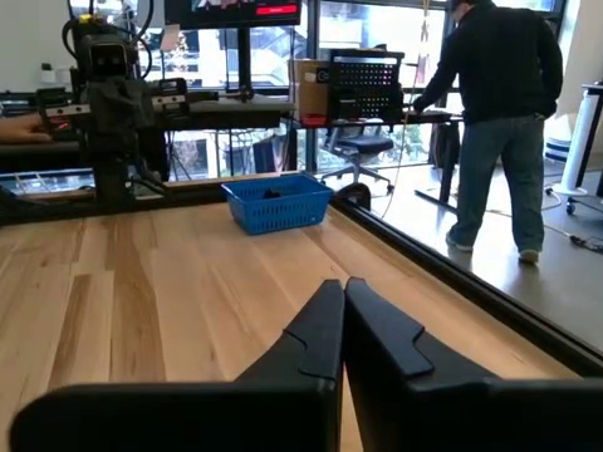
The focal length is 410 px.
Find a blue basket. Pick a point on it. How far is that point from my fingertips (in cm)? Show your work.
Where the fingertips would meet: at (347, 295), depth ≈ 10.9 cm
Blue basket: at (293, 211), depth ≈ 62.5 cm
Forward = object depth − fingertip depth = 62.5 − 10.9 = 51.6 cm
Right of the fingertips ≈ -3.3 cm
Down from the fingertips ≈ -4.0 cm
Straight-line distance = √(forward² + right² + down²) = √(51.6² + (-3.3)² + (-4.0)²) = 51.9 cm
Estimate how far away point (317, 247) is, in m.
0.573
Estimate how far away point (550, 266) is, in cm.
238.7
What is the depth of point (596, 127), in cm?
341.5
